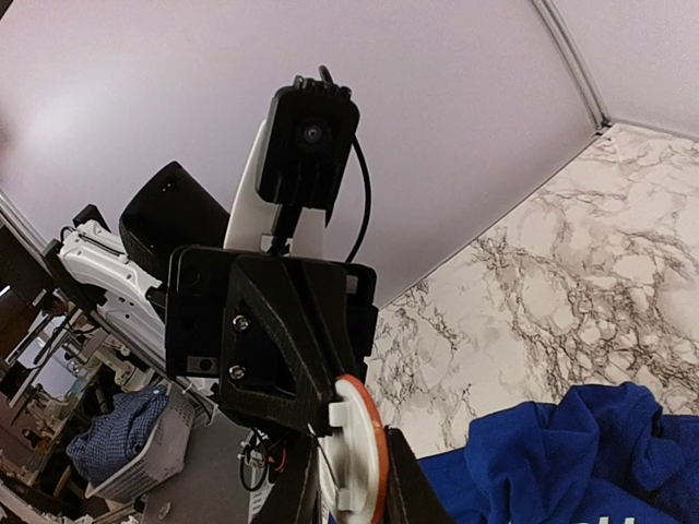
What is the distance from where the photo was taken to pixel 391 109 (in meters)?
0.571

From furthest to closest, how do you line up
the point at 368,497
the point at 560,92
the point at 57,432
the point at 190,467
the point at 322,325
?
the point at 57,432 → the point at 190,467 → the point at 560,92 → the point at 322,325 → the point at 368,497

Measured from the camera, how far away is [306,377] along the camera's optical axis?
0.103 m

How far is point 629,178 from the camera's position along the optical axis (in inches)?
16.58

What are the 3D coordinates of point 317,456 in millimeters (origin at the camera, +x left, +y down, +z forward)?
(6, 47, 82)

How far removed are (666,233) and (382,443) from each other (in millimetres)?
450

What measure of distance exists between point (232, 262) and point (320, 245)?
1.98 inches

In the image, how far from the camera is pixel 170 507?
0.572m

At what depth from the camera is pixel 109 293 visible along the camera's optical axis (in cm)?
42.3

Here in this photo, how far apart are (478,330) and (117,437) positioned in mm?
686

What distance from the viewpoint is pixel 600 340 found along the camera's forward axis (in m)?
0.312

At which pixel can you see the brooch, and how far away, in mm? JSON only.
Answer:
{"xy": [355, 464], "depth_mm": 82}

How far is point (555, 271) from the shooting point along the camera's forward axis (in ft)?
1.383

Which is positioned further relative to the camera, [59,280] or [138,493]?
[138,493]

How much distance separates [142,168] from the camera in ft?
1.891

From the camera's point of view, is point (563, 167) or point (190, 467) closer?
point (563, 167)

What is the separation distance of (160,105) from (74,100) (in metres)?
0.175

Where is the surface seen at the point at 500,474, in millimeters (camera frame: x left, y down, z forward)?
(-82, 109, 159)
